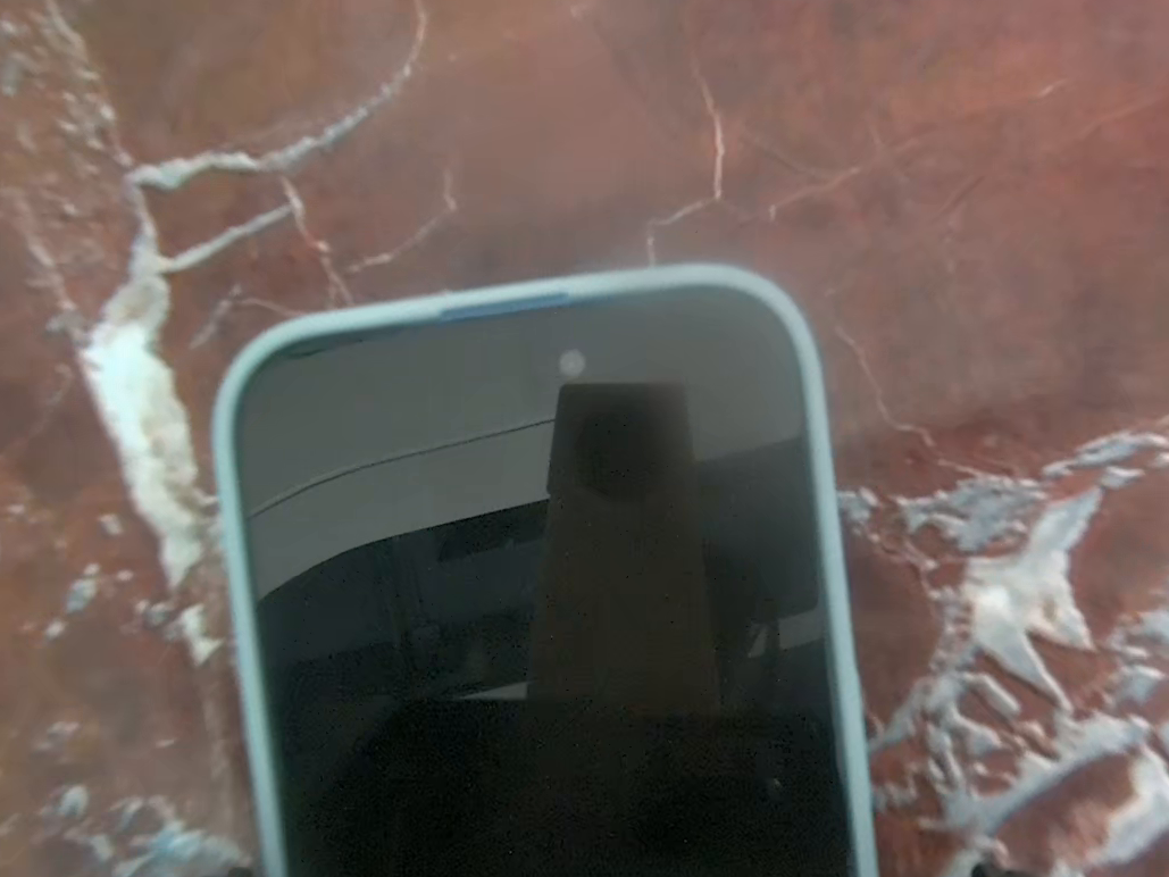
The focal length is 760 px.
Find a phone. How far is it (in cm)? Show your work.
Pixel: (545, 629)
Edge pixels: (251, 768), (858, 701)
Apparent span = √((858 - 251)² + (768 - 701)²) = 611 px
Real span ≈ 7.8 cm
Depth = focal length × real span / apparent span = 760 × 7.8 / 611 = 9.7 cm
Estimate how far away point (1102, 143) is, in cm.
10.4
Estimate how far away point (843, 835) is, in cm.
9.7
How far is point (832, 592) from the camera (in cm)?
9.8
